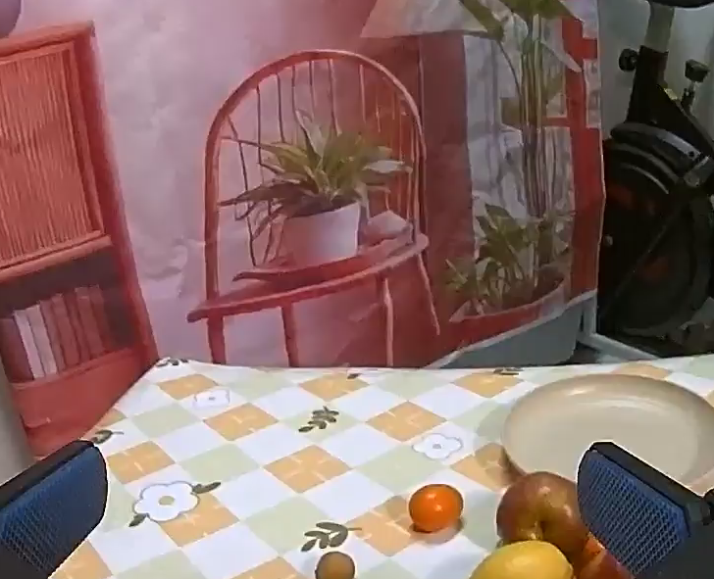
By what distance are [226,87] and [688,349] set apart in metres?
1.259

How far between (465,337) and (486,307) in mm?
77

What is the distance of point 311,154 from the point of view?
113.0 centimetres

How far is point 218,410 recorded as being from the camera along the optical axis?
732 millimetres

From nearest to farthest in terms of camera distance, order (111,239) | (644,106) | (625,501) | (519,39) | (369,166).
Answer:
(625,501)
(111,239)
(369,166)
(519,39)
(644,106)

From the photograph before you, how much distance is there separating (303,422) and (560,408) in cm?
24.5

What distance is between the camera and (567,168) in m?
1.487

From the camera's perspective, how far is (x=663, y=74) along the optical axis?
4.906 ft

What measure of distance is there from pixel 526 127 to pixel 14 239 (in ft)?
3.180

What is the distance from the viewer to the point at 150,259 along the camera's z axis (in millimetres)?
1012

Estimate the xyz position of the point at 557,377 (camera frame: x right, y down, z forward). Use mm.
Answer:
(211, 93, 748)

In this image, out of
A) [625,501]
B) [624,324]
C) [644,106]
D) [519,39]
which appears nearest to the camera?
[625,501]

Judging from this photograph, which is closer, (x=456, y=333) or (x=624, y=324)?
(x=456, y=333)

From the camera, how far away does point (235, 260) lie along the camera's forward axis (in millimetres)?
1103

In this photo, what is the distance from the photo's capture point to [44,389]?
955 mm

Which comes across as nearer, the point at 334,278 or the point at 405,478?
the point at 405,478

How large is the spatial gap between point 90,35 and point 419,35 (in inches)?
22.17

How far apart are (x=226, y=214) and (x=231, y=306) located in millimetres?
145

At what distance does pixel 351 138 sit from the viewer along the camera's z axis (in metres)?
1.167

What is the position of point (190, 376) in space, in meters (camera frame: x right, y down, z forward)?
(-0.190, 0.100, 0.820)

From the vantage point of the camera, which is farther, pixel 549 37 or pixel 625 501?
pixel 549 37

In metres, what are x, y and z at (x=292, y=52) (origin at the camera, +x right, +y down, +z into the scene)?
(-0.096, -0.358, 1.064)

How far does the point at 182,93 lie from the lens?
980 mm
